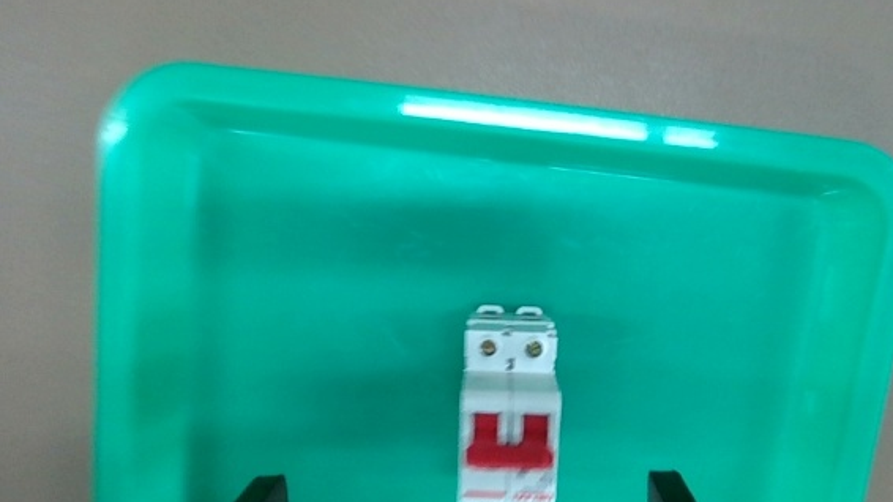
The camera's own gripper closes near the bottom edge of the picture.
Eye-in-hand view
Measured along the approach axis, the fingertips are short of the green tray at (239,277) by 12 centimeters.
The left/right displacement of the green tray relative to the tool tip is 11 centimeters left.
Compared with the jaws, the breaker is off to the right.
Looking through the wrist camera, the vertical separation between the gripper's forward line and the green tray is 4 centimeters up.
